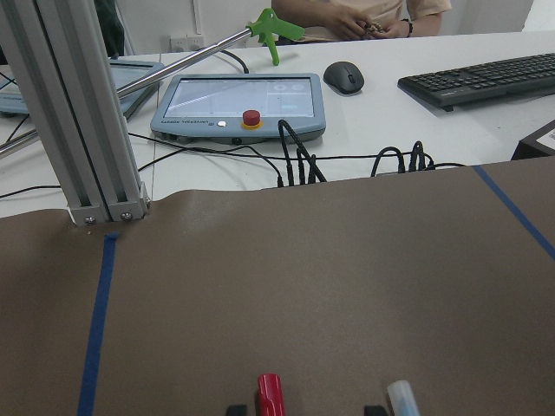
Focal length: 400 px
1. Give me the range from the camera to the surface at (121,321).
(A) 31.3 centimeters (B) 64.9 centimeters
(A) 31.3 centimeters
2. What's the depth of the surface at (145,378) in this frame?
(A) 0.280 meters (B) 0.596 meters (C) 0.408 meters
(A) 0.280 meters
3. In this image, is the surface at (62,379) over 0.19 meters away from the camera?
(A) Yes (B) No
(A) Yes
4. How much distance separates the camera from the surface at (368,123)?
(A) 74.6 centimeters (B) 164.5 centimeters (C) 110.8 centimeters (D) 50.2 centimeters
(A) 74.6 centimeters
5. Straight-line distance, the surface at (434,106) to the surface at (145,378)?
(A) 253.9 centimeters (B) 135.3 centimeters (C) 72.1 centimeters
(C) 72.1 centimeters
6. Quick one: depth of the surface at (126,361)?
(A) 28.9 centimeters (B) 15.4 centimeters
(A) 28.9 centimeters
